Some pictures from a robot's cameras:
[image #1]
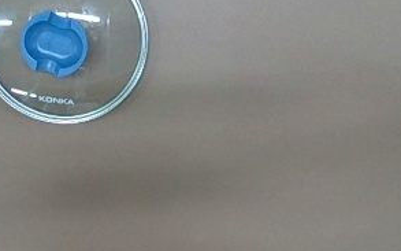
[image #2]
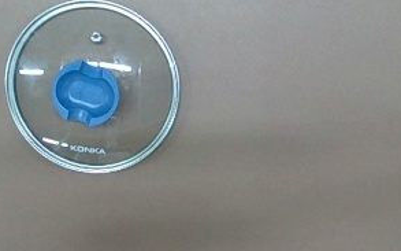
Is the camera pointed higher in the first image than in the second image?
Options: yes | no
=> no
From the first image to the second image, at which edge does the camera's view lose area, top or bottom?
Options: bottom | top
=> bottom
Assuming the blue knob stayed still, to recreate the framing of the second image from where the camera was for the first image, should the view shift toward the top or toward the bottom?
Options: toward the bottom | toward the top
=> toward the top
